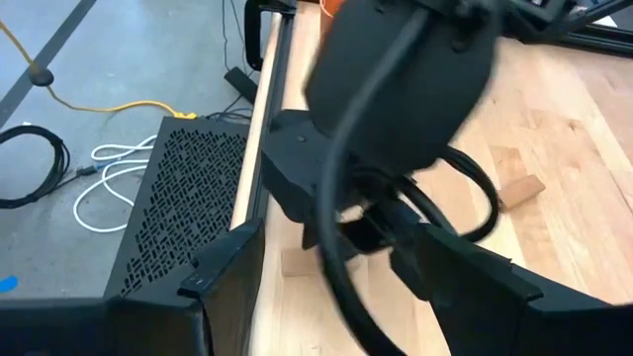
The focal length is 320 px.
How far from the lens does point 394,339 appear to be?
0.988 feet

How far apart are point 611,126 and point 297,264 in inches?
22.61

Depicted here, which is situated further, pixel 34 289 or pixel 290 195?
pixel 34 289

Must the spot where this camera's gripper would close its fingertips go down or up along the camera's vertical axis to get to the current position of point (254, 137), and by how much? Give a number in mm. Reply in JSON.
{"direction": "up", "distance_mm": 72}

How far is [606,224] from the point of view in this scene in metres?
0.415

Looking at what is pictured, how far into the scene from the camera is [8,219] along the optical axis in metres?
1.108

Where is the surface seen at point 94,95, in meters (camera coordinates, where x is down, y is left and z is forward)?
(-0.393, 1.029, 1.452)

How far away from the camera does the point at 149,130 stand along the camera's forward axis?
1395mm

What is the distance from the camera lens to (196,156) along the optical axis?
68.8 centimetres

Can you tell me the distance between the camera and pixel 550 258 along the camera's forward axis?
1.231 ft

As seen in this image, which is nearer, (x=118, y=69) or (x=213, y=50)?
(x=118, y=69)

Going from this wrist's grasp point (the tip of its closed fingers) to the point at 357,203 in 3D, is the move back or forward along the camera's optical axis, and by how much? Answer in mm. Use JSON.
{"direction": "forward", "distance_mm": 69}

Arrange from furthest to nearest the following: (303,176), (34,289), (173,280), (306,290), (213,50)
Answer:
(213,50) → (34,289) → (306,290) → (303,176) → (173,280)

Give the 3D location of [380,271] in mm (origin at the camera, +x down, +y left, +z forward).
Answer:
(94, -64, 335)

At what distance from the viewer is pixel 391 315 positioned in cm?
31.3

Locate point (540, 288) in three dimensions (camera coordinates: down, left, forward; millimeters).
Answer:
(22, -45, 64)

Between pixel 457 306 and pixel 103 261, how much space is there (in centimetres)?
128.9

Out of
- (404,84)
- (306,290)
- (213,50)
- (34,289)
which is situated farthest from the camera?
(213,50)

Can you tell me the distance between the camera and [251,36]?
55.2cm

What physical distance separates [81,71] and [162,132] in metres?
1.201

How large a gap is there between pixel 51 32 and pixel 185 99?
0.827 meters

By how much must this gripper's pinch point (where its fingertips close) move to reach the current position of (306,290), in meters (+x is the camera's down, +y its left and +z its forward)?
(0.087, 0.023, 0.203)

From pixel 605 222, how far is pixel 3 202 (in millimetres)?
1605

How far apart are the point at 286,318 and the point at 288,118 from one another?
0.196 metres

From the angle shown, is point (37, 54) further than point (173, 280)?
Yes

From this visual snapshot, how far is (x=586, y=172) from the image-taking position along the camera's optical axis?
18.10 inches

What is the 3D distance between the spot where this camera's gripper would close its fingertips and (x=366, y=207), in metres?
0.084
